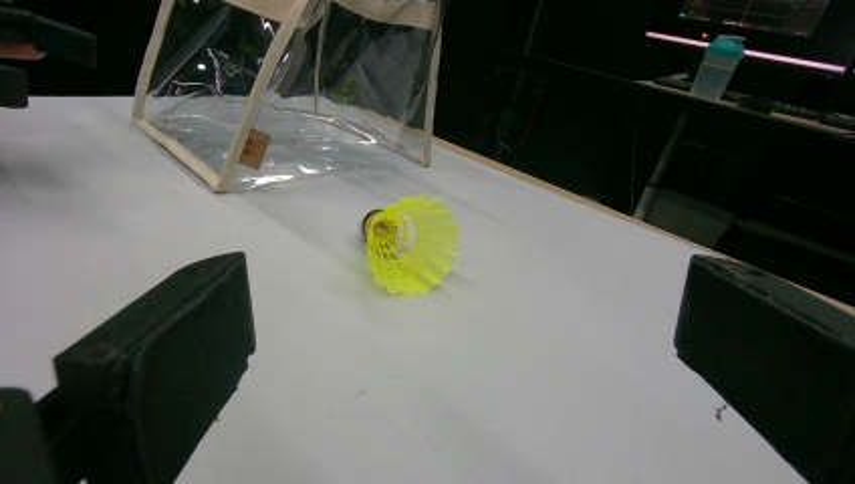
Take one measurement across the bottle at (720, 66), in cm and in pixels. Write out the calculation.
Actual size ~ 7.7 cm
Opposite edges: (703, 60), (733, 72)
Size in pixels = sqrt((733 - 703)**2 + (72 - 60)**2) = 32 px
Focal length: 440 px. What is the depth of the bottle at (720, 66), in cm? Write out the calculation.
Depth = focal length * actual size / size in pixels = 440 * 7.7 / 32 = 105.9 cm
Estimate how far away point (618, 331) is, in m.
0.291
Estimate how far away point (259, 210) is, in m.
0.346
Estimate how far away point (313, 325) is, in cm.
24.2
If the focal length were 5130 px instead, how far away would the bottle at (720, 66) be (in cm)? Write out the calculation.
Depth = focal length * actual size / size in pixels = 5130 * 7.7 / 32 = 1234.4 cm
